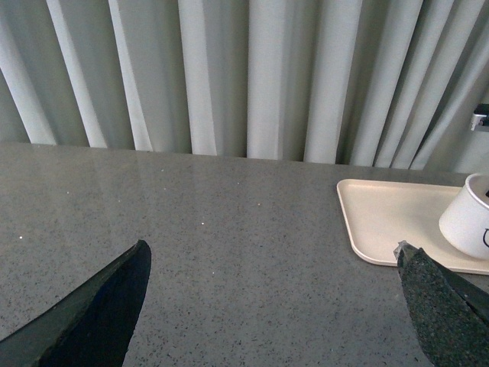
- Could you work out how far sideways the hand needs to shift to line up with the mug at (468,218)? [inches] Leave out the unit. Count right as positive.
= +10.9
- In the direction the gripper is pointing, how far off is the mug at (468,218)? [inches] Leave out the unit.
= 9.2
